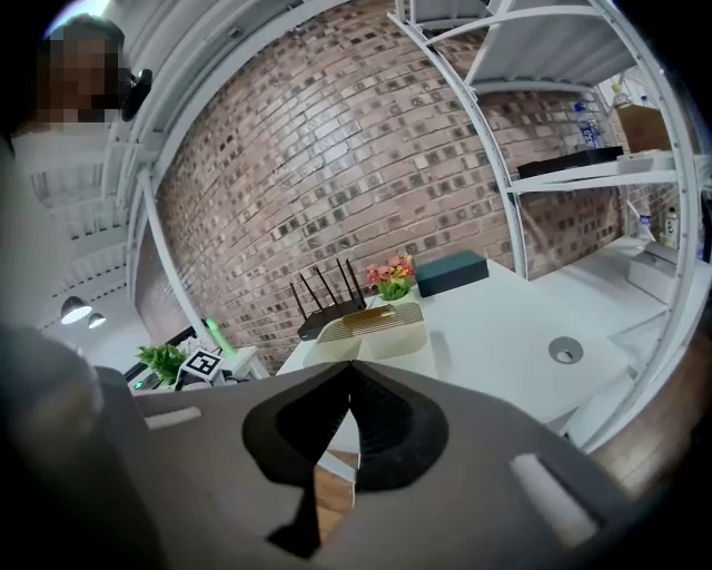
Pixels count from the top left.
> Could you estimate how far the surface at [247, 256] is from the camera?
86.3 cm
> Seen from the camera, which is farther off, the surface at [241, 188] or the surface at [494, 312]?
the surface at [241, 188]
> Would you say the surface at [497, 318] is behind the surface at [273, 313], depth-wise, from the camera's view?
no
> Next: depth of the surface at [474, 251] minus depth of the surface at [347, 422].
32.8 cm
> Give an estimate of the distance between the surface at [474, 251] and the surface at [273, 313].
108.8 cm
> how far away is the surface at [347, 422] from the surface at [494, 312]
39.7 cm
